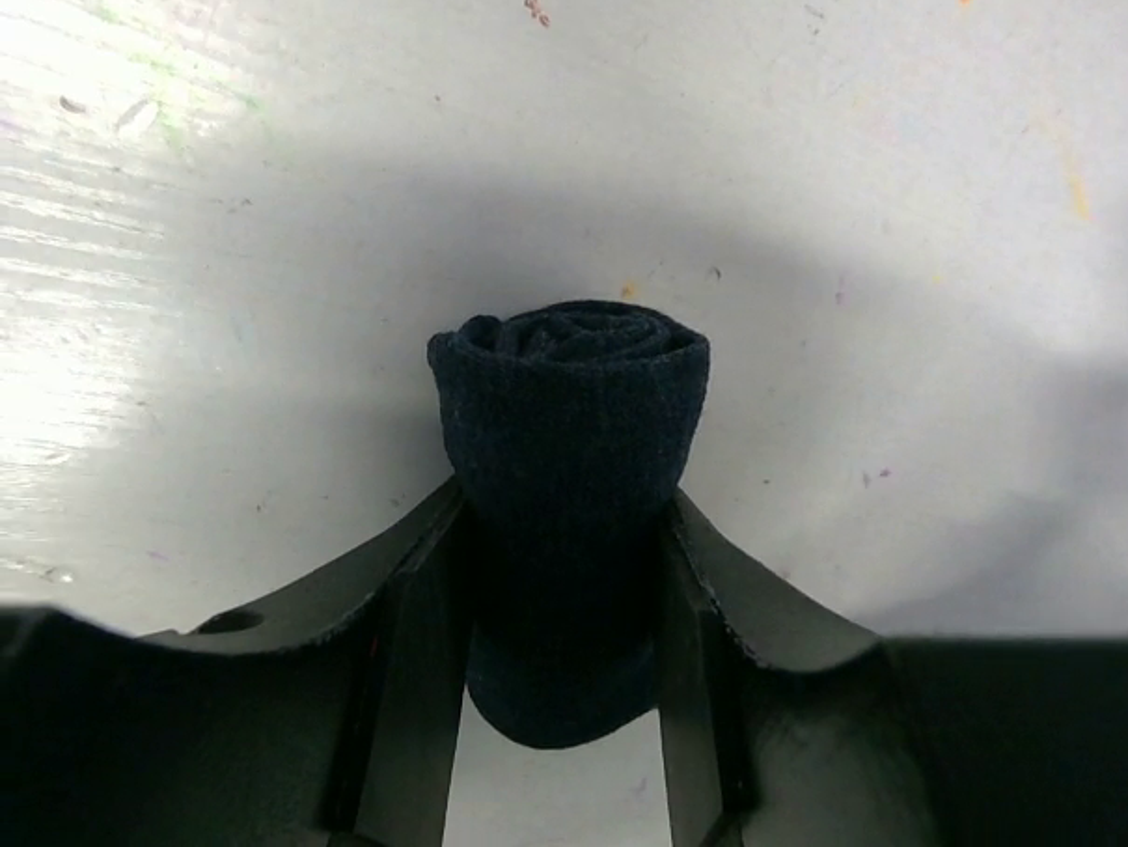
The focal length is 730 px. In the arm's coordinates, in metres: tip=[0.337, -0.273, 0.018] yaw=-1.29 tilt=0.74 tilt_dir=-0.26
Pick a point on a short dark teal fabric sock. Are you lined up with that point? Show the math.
Short dark teal fabric sock: at (569, 400)
Spot straight below the gripper: (565, 490)
Gap right in the image ≈ -0.012 m
Gap up in the image ≈ 0.027 m
Image right, in the arm's axes = (cos(yaw), sin(yaw)) = (cos(-1.29), sin(-1.29)) = (0.277, -0.961)
Image up, in the arm's axes = (-sin(yaw), cos(yaw)) = (0.961, 0.277)
Move = gap right × image right + gap up × image up = -0.012 × (0.277, -0.961) + 0.027 × (0.961, 0.277) = (0.023, 0.019) m
New position = tip + move = (0.337, -0.273) + (0.023, 0.019) = (0.360, -0.254) m
Length of the move = √(0.023² + 0.019²) = 0.030 m
Lined up (within 0.02 m)? 0.030 ≥ 0.02, so no
